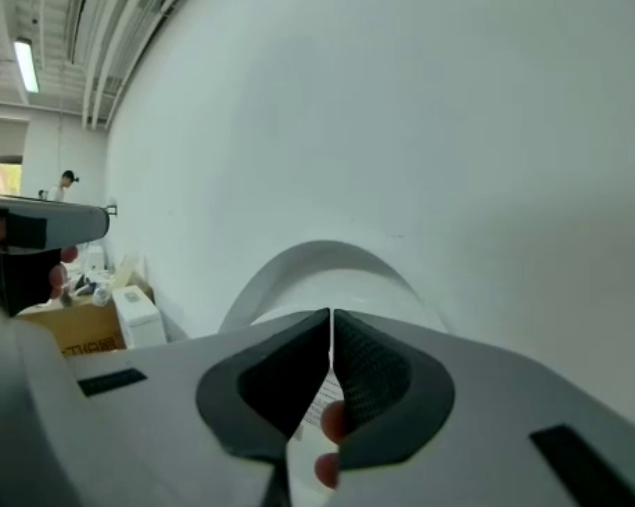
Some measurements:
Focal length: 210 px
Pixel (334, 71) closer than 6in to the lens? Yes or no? No.
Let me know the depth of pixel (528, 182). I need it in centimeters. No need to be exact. It's roughly 16cm from the lens.
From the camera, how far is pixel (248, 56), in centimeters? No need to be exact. Roughly 36cm from the viewpoint.
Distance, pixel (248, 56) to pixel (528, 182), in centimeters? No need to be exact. Best guess: 62cm.
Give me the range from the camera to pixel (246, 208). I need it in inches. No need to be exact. Approximately 16in.
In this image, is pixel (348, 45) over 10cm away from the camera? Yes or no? Yes.
